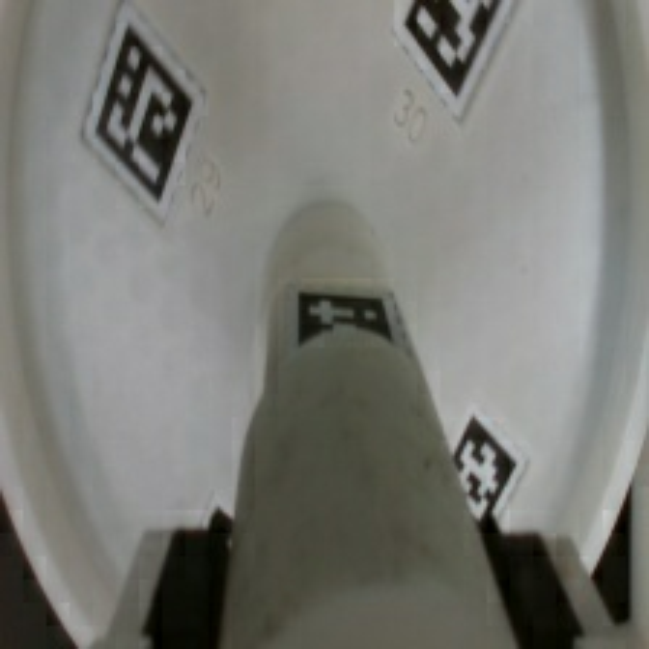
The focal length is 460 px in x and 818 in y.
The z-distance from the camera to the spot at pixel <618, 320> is 14.7 centimetres.
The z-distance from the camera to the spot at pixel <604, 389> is 15.2 centimetres.
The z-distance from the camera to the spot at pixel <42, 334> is 14.5 centimetres.
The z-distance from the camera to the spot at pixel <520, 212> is 14.3 centimetres.
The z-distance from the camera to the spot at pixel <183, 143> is 13.4 centimetres.
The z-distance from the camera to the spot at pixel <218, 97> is 13.2 centimetres.
